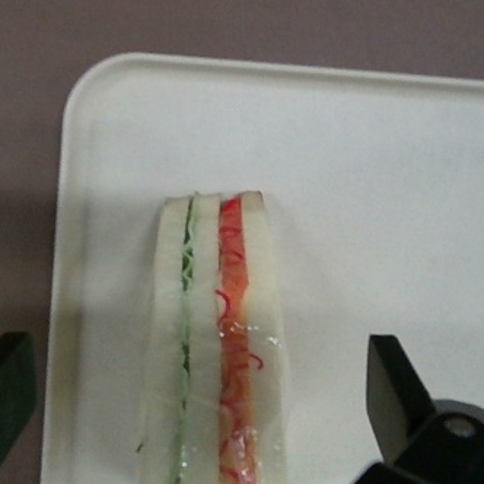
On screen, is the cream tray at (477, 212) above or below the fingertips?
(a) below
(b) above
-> (b) above
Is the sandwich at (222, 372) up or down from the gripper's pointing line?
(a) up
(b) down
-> (b) down
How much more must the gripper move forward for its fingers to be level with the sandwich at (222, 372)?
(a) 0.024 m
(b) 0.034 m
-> (b) 0.034 m
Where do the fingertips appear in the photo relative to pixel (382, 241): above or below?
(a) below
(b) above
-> (a) below
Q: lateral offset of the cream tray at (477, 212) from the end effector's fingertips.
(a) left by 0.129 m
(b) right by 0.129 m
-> (b) right by 0.129 m
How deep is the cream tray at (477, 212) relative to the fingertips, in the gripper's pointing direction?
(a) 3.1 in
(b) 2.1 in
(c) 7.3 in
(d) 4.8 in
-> (d) 4.8 in
